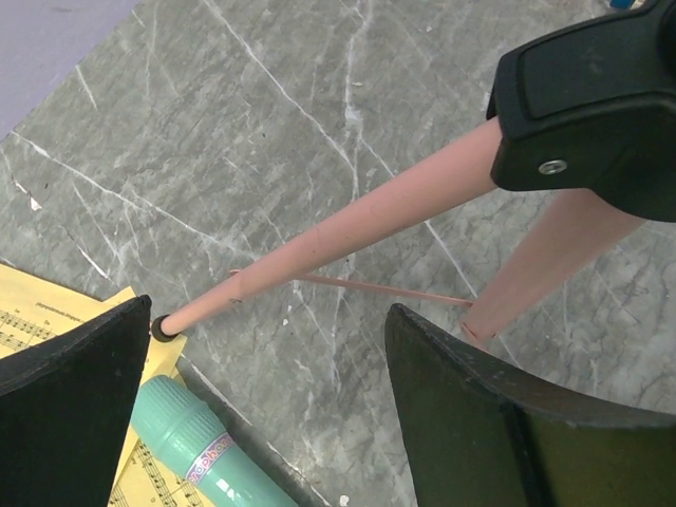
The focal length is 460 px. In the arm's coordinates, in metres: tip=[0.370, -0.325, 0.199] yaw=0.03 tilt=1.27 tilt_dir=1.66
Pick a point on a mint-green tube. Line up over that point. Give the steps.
Mint-green tube: at (182, 432)
Going straight down, the gripper lands at: (331, 377)
Error right in the image ≈ -0.090 m
Error up in the image ≈ -0.036 m
Image right, in the arm's axes = (cos(yaw), sin(yaw)) = (cos(0.03), sin(0.03)) = (1.000, 0.030)
Image up, in the arm's axes = (-sin(yaw), cos(yaw)) = (-0.030, 1.000)
Move = error right × image right + error up × image up = -0.090 × (1.000, 0.030) + (-0.036) × (-0.030, 1.000) = (-0.089, -0.039) m
Goal = tip + move = (0.370, -0.325) + (-0.089, -0.039) = (0.281, -0.364) m
Distance to move = √((-0.089)² + (-0.039)²) = 0.097 m
Lined up before the move (within 0.02 m)? 0.097 ≥ 0.02, so no
